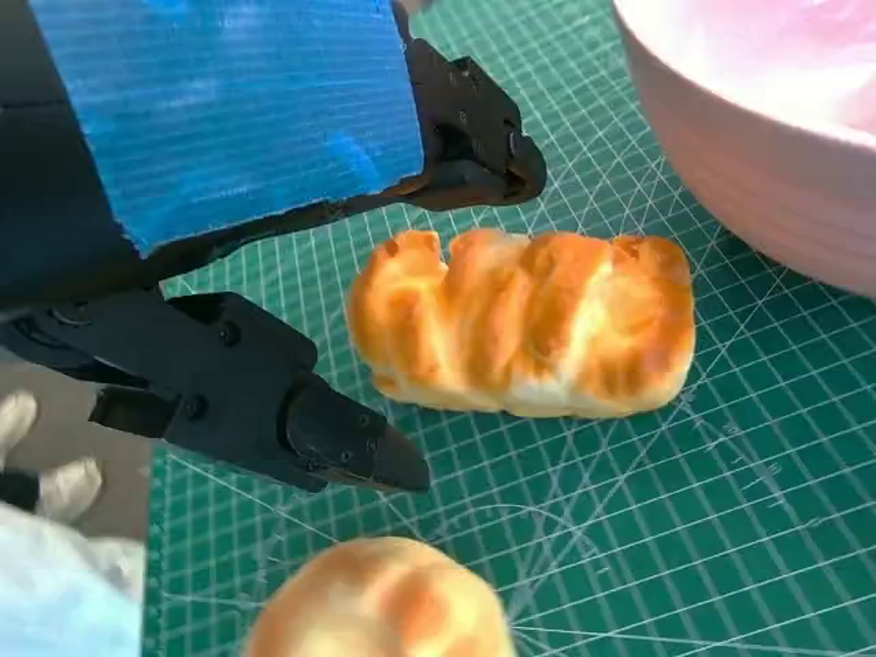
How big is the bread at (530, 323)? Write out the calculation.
Actual size ≈ 10.7 cm
Endpoints: (347, 314), (695, 332)
Apparent size = √((695 − 347)² + (332 − 314)²) = 348 px
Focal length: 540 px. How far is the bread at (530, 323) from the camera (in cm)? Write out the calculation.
Depth = focal length × actual size / apparent size = 540 × 10.7 / 348 = 16.6 cm
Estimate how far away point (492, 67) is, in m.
0.29
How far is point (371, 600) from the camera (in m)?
0.12
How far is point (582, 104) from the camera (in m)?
0.26
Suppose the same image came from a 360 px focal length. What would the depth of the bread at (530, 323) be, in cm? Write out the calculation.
Depth = focal length × actual size / apparent size = 360 × 10.7 / 348 = 11.1 cm
